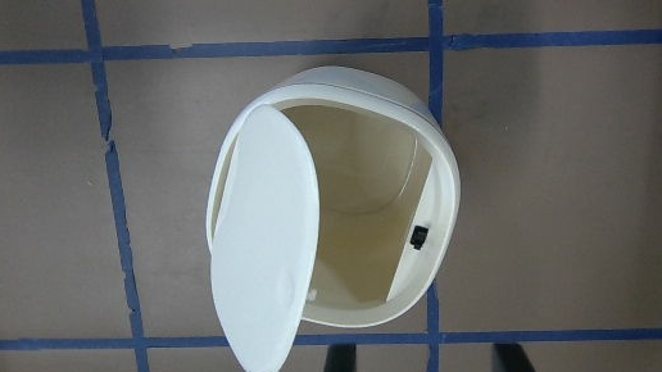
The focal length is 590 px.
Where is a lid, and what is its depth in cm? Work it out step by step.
Location: (264, 244)
Edge pixels: (242, 365), (287, 119)
Size in the image = √((287 − 242)² + (365 − 119)²) = 250 px
Physical size ≈ 11.1 cm
Distance from the camera = focal length × physical size / size in the image = 590 × 11.1 / 250 = 26.2 cm
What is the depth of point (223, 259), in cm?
30.2
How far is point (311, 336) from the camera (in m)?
0.491
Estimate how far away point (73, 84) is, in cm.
43.1
